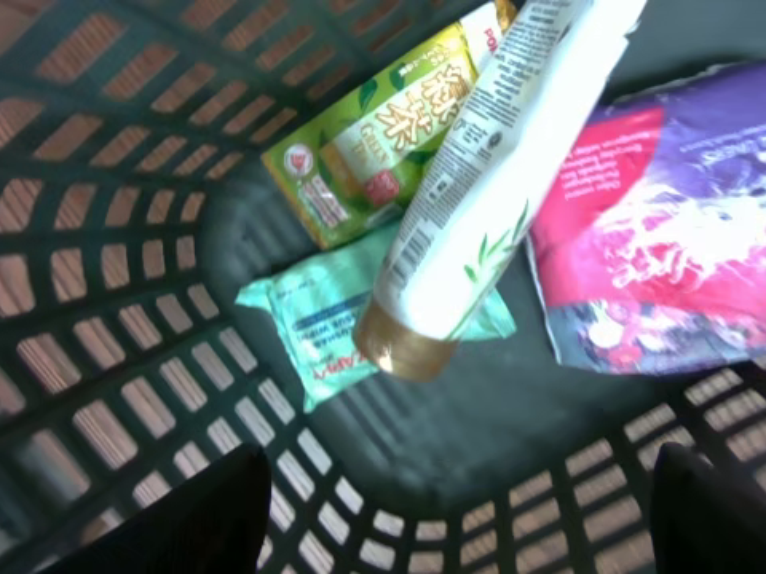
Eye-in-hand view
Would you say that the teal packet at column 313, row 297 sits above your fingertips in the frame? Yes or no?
Yes.
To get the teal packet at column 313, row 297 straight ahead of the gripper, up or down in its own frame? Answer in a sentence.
For pointing at the teal packet at column 313, row 297, the required vertical shift in the gripper's own frame is down.
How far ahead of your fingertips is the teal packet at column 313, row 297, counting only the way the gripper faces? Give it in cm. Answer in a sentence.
The approach depth from the fingertips to the teal packet at column 313, row 297 is about 16.9 cm.
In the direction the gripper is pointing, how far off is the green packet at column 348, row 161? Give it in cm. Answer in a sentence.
The forward offset of the green packet at column 348, row 161 from the gripper's fingertips along the gripper's pointing direction is 16.9 cm.
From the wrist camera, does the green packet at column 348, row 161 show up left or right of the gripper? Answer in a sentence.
With respect to the fingers, the green packet at column 348, row 161 is located on the left.
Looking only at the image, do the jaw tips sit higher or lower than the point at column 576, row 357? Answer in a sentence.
The jaw tips are lower in the image.
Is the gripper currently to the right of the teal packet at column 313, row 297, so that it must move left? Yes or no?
yes
